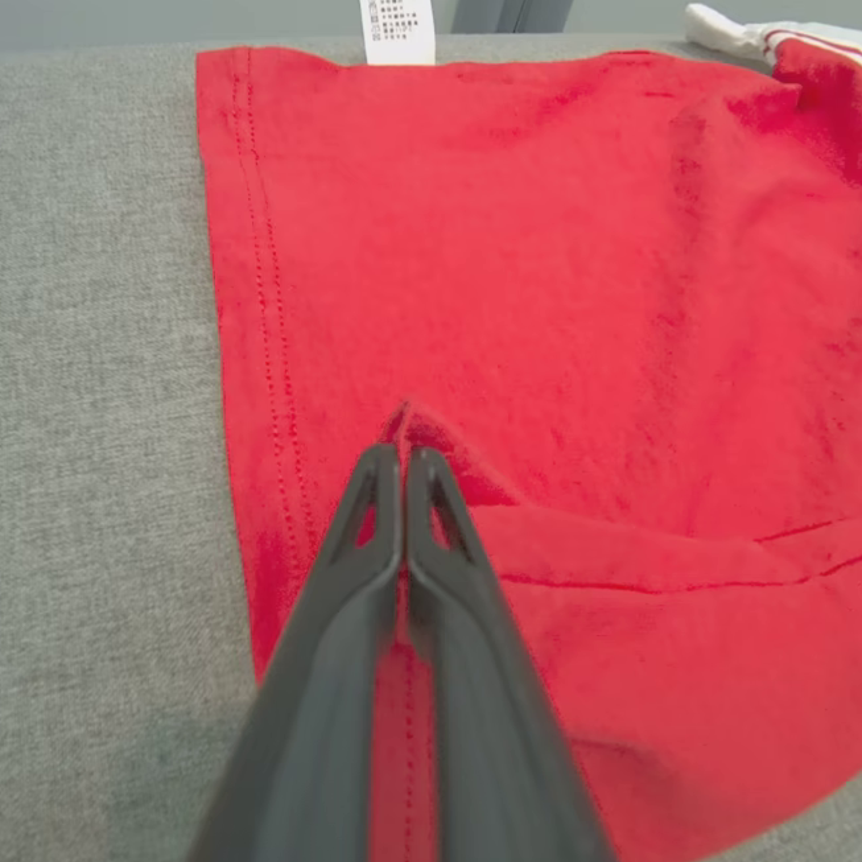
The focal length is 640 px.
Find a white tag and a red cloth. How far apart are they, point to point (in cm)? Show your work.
White tag: pixel (408, 36), depth ≈ 22.4 cm
Red cloth: pixel (783, 320), depth ≈ 18.8 cm
Offset across the image ≈ 15.2 cm
Depth offset = 22.4 - 18.8 = 3.6 cm
Straight-line distance = √(offset across the image² + depth offset²) = √(15.2² + 3.6²) = 15.6 cm
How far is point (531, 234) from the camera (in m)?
0.19
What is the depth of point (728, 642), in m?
0.14
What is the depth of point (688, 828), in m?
0.13
